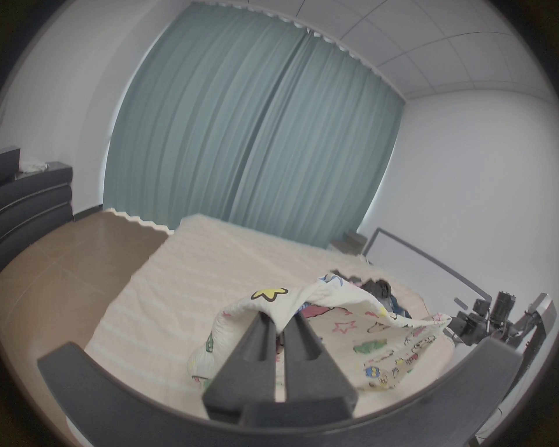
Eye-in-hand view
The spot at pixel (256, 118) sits 1.27 m from the camera.
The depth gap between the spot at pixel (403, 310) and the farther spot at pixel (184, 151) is 0.55 m.
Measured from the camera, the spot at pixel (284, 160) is 1.47 m away.
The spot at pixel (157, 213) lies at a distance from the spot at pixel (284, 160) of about 1.52 m.
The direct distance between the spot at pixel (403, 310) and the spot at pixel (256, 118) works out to 1.95 m.
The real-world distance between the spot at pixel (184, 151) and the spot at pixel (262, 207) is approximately 0.98 m.
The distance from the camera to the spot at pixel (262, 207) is 1.58 m.
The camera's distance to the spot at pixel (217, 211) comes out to 1.48 m.
